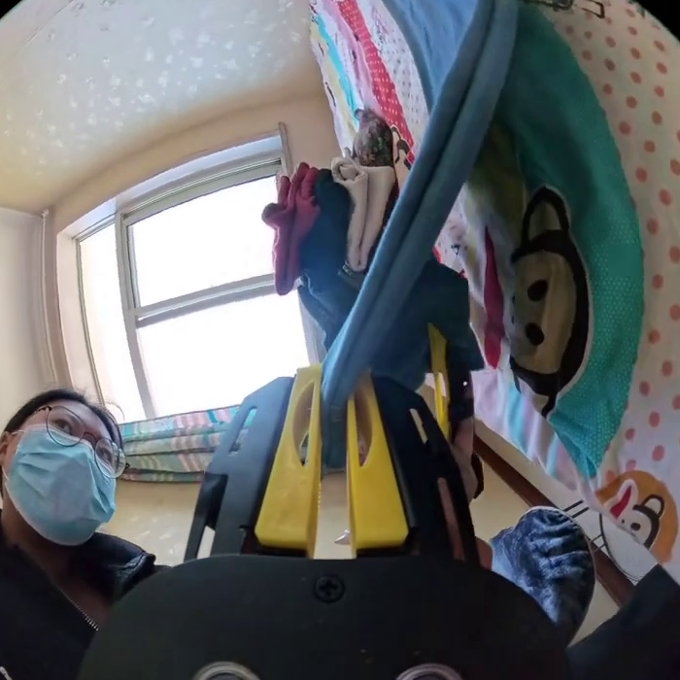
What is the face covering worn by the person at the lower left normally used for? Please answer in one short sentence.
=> It is normally used to cover the nose and mouth in order to limit the spread of germs and the inhalation of particles.
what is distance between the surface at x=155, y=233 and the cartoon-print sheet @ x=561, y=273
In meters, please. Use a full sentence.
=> From the surface at x=155, y=233 to the cartoon-print sheet @ x=561, y=273 it is 1.93 m.
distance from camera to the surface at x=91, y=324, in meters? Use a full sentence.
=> From where the picture was taken, the surface at x=91, y=324 is about 1.52 m away.
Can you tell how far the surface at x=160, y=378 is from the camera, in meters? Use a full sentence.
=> In camera coordinates, the surface at x=160, y=378 has a depth of 1.51 m.
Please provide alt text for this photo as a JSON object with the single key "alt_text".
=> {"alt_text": "A gripper with yellow fingers holds a blue piece of fabric in a room with a bright window, colorful printed bedding, and a masked person wearing glasses."}
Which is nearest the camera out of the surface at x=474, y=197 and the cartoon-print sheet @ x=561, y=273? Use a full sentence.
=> In the comparison between the surface at x=474, y=197 and the cartoon-print sheet @ x=561, y=273, the closer to the camera is the cartoon-print sheet @ x=561, y=273.
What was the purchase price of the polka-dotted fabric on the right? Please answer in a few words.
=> The photo cannot show its price.
